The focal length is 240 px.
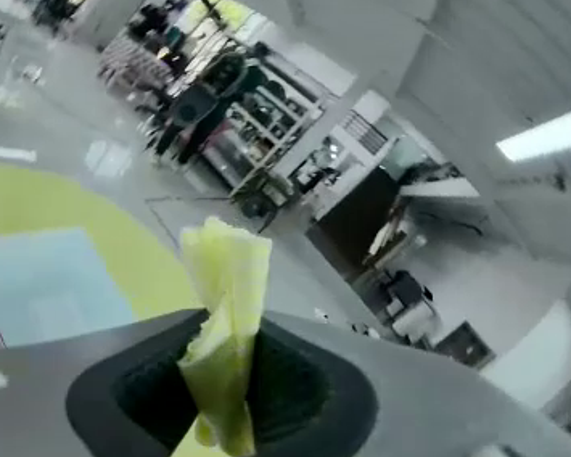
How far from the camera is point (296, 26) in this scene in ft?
10.814

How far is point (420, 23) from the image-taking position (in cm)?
158.3

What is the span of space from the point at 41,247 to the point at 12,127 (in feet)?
5.647

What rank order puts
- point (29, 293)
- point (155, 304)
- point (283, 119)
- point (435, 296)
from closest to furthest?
1. point (29, 293)
2. point (155, 304)
3. point (283, 119)
4. point (435, 296)

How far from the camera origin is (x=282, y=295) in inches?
98.39

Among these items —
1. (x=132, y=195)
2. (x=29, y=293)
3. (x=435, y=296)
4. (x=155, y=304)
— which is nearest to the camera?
(x=29, y=293)

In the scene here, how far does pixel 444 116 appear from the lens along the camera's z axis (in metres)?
2.924

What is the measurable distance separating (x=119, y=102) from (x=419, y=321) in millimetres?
5760

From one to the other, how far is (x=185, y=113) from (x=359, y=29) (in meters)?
2.516

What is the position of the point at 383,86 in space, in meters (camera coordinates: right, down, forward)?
(1.513, -1.985, 3.165)

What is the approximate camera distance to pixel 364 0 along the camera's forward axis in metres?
1.979

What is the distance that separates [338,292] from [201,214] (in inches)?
95.85

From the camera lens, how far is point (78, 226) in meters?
0.308

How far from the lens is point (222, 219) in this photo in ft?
8.448

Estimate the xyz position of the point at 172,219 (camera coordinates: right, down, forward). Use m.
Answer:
(-0.901, -0.055, 1.820)

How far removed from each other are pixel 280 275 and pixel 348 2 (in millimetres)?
3296

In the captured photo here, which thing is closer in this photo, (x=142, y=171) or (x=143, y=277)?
(x=143, y=277)

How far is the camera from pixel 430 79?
8.167ft

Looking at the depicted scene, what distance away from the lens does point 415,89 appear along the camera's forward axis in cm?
289.6

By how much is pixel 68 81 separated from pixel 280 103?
275.5 centimetres

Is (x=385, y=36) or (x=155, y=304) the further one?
(x=385, y=36)

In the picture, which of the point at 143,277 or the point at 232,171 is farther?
the point at 232,171

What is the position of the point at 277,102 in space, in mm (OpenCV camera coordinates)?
(-58, -1715, 3063)
